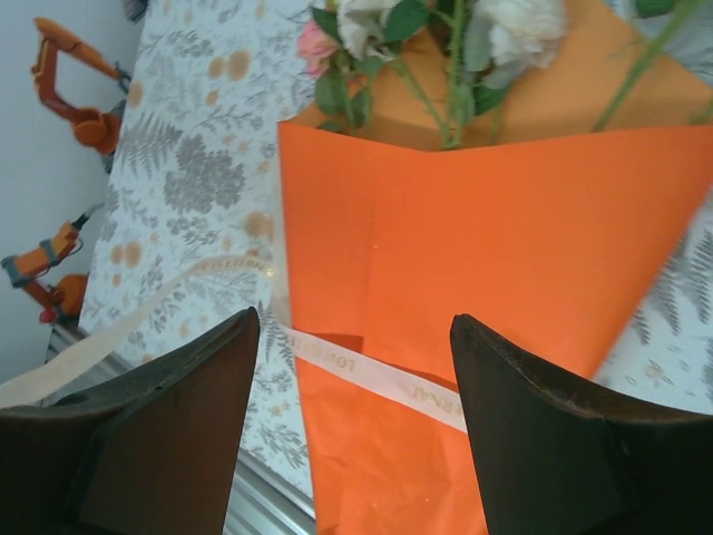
Work out how far the point at (164, 373) is from the camera's viewpoint. Answer in a sentence. -> Along the camera's viewing axis, the point at (164, 373) is 3.5 in out.
What's the camera depth reading for the point at (538, 122)? Answer in a sentence. -> The z-distance from the camera to the point at (538, 122) is 13.5 in.
Identify the one closer to the camera: the point at (323, 127) or the point at (430, 265). Answer in a sentence. -> Looking at the point at (323, 127) and the point at (430, 265), what sits nearer the lens is the point at (430, 265).
The point at (453, 166) — depth? Answer in a sentence. -> The distance from the camera to the point at (453, 166) comes out to 13.7 in.
Less than 30 in between the lens and the point at (248, 417)? (yes/no) -> yes
distance from camera to the point at (640, 109)? Answer in a sentence. -> The distance between the lens and the point at (640, 109) is 11.9 in.
how far away is the point at (430, 265) from the point at (538, 122)
Answer in a sentence. -> The distance from the point at (538, 122) to the point at (430, 265) is 5.6 in.
